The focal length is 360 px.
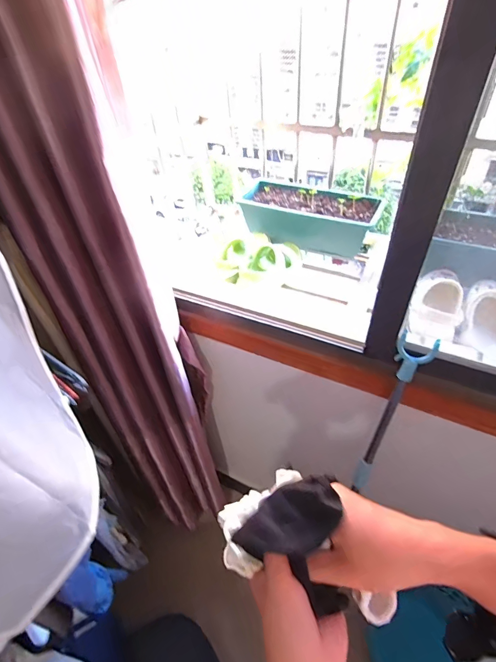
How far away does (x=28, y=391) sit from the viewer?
427mm

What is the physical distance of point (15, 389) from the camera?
40.1 centimetres

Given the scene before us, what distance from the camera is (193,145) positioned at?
4.089 ft

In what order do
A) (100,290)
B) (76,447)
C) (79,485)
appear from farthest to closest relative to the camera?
(100,290), (76,447), (79,485)

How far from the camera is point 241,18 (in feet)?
3.218

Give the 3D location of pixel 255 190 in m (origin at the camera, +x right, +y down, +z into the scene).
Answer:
(0.027, -0.477, 1.235)

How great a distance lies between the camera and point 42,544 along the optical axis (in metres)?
0.318

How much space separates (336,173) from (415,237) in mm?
736

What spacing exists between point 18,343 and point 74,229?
239 mm

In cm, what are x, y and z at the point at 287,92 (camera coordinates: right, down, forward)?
(11.4, -69.4, 106.2)

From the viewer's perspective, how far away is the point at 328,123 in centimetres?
106.2

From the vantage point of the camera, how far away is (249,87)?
1.094 m

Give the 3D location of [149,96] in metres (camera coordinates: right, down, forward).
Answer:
(-0.273, -0.650, 1.011)

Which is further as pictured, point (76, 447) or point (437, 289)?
point (437, 289)

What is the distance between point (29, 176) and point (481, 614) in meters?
0.719

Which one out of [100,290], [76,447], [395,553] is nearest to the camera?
[395,553]

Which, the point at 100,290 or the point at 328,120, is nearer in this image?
the point at 100,290

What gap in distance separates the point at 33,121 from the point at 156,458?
83.2 cm

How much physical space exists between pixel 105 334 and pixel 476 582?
0.672 meters

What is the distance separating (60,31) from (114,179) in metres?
0.692

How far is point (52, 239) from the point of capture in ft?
1.925

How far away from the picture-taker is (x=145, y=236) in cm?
116.6

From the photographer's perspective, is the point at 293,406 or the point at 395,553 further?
the point at 293,406
